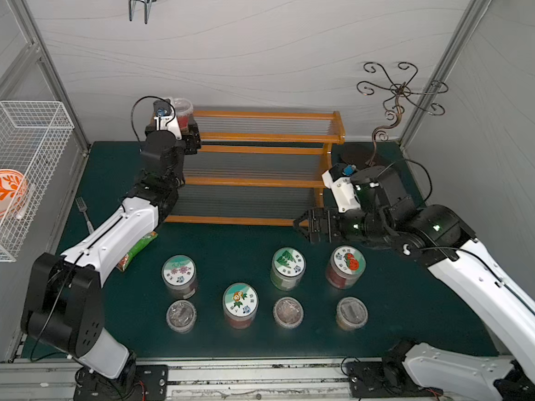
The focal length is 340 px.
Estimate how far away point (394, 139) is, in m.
1.25
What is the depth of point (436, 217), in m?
0.48
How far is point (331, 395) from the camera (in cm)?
74.5
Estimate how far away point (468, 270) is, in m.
0.44
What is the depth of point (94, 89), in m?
1.10
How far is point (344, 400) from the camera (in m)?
0.74
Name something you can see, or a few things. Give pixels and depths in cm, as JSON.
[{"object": "metal scroll hook stand", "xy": [402, 93], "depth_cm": 93.0}, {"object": "orange patterned bowl", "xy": [11, 187], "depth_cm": 69.1}]
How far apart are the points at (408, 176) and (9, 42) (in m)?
1.27
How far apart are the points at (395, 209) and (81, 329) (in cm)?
47.3
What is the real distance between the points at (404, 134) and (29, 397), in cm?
135.0
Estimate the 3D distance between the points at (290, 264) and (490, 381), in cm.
43.7
